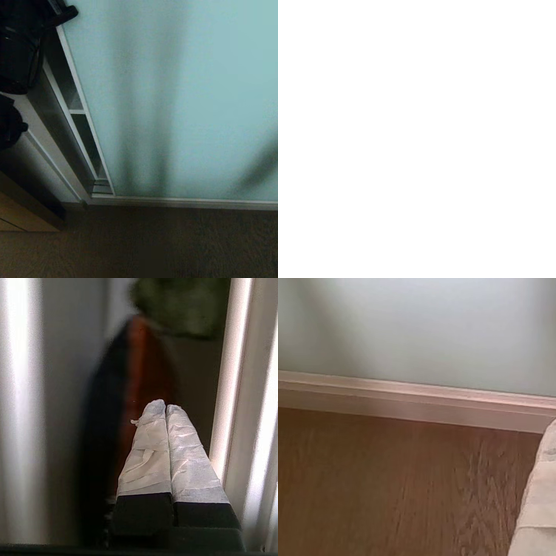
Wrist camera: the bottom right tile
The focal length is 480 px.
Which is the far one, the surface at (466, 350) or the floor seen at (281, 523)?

Farther: the floor seen at (281, 523)

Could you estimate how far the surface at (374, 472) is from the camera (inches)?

31in from the camera.

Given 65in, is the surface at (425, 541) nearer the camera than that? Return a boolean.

true

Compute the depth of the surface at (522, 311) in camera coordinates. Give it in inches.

Maybe 22in.

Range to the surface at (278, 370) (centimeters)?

About 82cm.

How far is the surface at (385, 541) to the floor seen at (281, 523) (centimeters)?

~16cm

